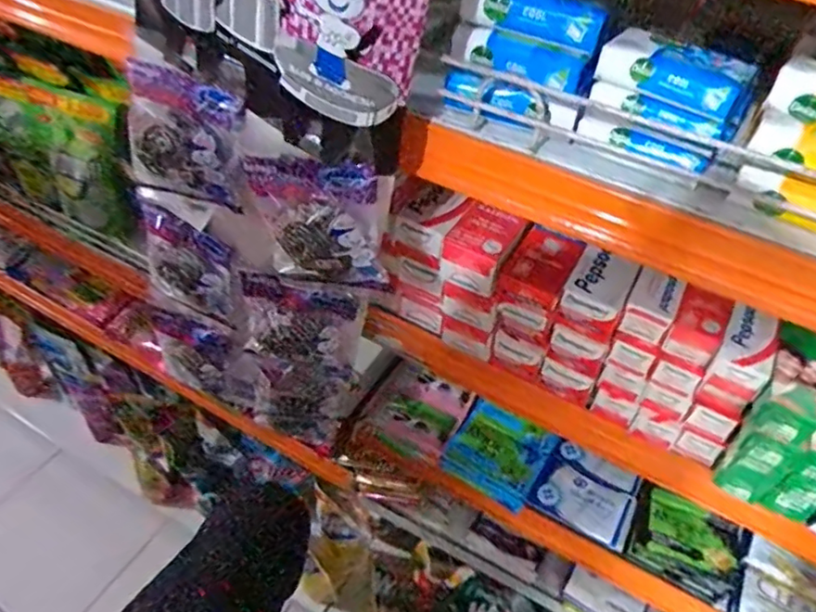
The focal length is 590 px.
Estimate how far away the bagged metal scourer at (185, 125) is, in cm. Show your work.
Opposite edges: (131, 59), (241, 210)
Real span: about 13.3 cm
Apparent span = sqrt((241 - 131)^2 + (210 - 59)^2) = 187 px
Depth = focal length * real span / apparent span = 590 * 13.3 / 187 = 42.0 cm
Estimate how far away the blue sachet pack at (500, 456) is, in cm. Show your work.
Opposite edges: (455, 431), (539, 477)
Real span: about 10.5 cm
Apparent span = sqrt((539 - 455)^2 + (477 - 431)^2) = 96 px
Depth = focal length * real span / apparent span = 590 * 10.5 / 96 = 64.5 cm
